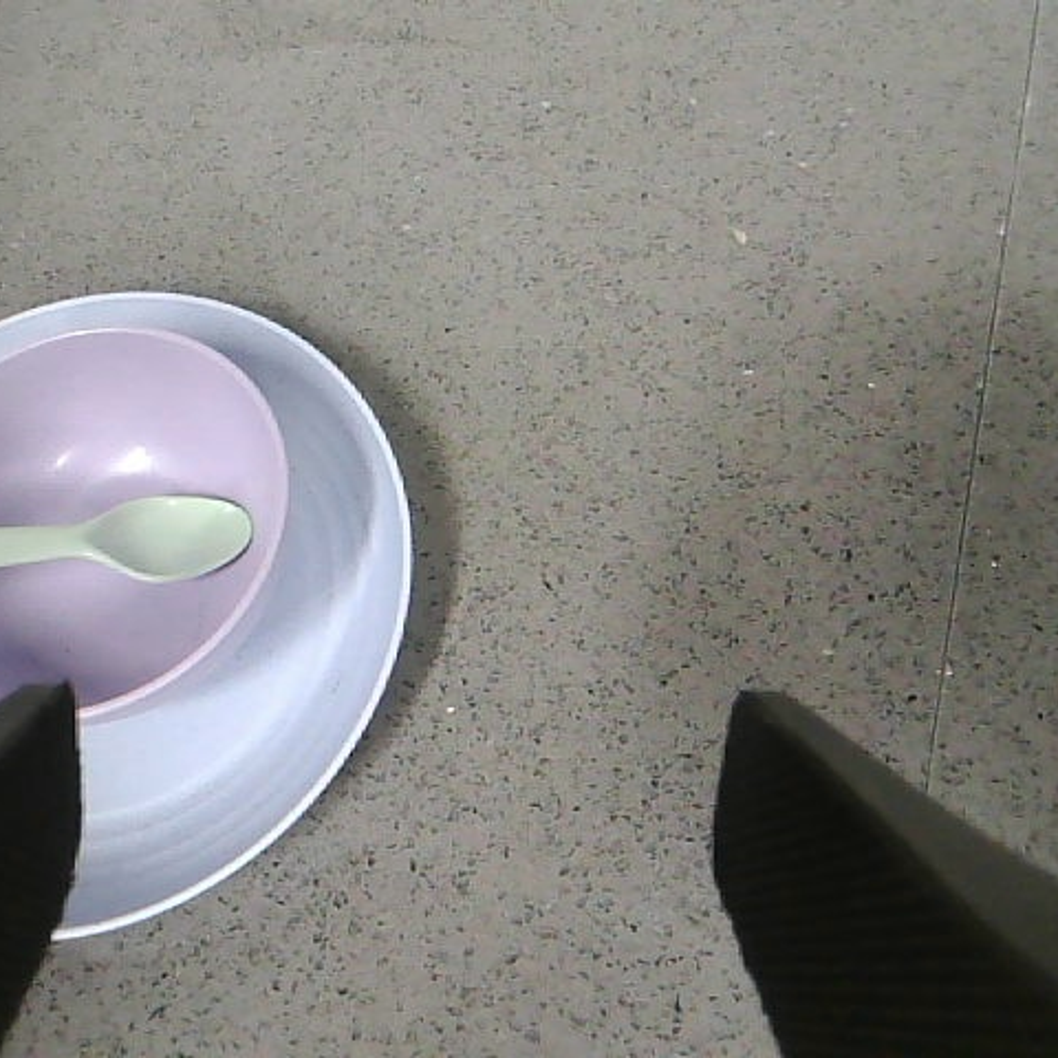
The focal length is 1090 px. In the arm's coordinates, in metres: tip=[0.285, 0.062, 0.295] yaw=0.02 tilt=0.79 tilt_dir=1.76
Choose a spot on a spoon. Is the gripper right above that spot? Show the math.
Spoon: at (157, 538)
Spot straight below the gripper: (521, 892)
Offset right in the picture ≈ -0.120 m
Offset up in the picture ≈ 0.113 m
Picture right, in the arm's axes = (cos(yaw), sin(yaw)) = (cos(0.02), sin(0.02)) = (1.000, 0.020)
Picture up, in the arm's axes = (-sin(yaw), cos(yaw)) = (-0.020, 1.000)
Move = offset right * picture right + offset up * picture up = -0.120 * (1.000, 0.020) + 0.113 * (-0.020, 1.000) = (-0.122, 0.111) m
Goal = tip + move = (0.285, 0.062) + (-0.122, 0.111) = (0.163, 0.173) m
Distance to move = sqrt((-0.122)^2 + 0.111^2) = 0.165 m
Lined up (within 0.02 m)? 0.165 >= 0.02, so no
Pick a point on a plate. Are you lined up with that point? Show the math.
Plate: at (197, 781)
Spot straight below the gripper: (521, 892)
Offset right in the picture ≈ -0.100 m
Offset up in the picture ≈ 0.033 m
Picture right, in the arm's axes = (cos(yaw), sin(yaw)) = (cos(0.02), sin(0.02)) = (1.000, 0.020)
Picture up, in the arm's axes = (-sin(yaw), cos(yaw)) = (-0.020, 1.000)
Move = offset right * picture right + offset up * picture up = -0.100 * (1.000, 0.020) + 0.033 * (-0.020, 1.000) = (-0.101, 0.031) m
Goal = tip + move = (0.285, 0.062) + (-0.101, 0.031) = (0.184, 0.093) m
Distance to move = sqrt((-0.101)^2 + 0.031^2) = 0.106 m
Lined up (within 0.02 m)? 0.106 >= 0.02, so no
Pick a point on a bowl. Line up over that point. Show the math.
Bowl: at (89, 419)
Spot straight below the gripper: (521, 892)
Offset right in the picture ≈ -0.153 m
Offset up in the picture ≈ 0.163 m
Picture right, in the arm's axes = (cos(yaw), sin(yaw)) = (cos(0.02), sin(0.02)) = (1.000, 0.020)
Picture up, in the arm's axes = (-sin(yaw), cos(yaw)) = (-0.020, 1.000)
Move = offset right * picture right + offset up * picture up = -0.153 * (1.000, 0.020) + 0.163 * (-0.020, 1.000) = (-0.156, 0.160) m
Goal = tip + move = (0.285, 0.062) + (-0.156, 0.160) = (0.129, 0.222) m
Distance to move = sqrt((-0.156)^2 + 0.160^2) = 0.223 m
Lined up to begin with (within 0.02 m)? 0.223 >= 0.02, so no
